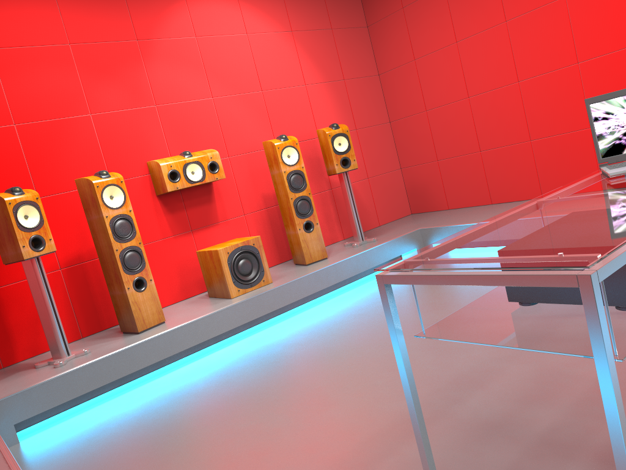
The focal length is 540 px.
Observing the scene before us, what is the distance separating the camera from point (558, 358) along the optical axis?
2.18m

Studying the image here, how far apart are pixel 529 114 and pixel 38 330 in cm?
409

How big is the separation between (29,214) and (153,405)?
4.33ft

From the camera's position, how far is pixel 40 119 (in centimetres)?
367

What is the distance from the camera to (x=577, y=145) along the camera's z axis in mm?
4289

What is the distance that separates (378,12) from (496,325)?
4.75m

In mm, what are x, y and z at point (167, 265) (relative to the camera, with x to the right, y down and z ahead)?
(-1115, 231, 4147)

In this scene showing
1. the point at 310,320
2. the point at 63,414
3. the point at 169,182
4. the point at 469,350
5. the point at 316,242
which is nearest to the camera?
the point at 469,350

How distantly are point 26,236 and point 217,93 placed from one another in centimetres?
203

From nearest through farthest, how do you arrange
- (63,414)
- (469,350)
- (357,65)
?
(469,350), (63,414), (357,65)

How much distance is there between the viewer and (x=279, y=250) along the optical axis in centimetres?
477

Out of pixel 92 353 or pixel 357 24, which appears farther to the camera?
pixel 357 24

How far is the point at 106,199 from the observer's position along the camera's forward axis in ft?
11.0

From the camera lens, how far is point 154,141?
4.14 meters

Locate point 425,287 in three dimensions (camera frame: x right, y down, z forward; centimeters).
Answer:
(77, 36, 374)

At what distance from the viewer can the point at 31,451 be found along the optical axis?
104 inches

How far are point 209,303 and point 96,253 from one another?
34.4 inches

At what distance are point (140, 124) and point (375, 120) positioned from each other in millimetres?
2468

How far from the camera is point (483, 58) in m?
4.70

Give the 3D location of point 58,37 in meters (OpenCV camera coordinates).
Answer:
(-1.77, -1.37, 3.77)

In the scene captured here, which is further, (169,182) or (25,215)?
(169,182)

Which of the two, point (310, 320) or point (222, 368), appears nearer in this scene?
point (222, 368)

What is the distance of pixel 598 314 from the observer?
97cm
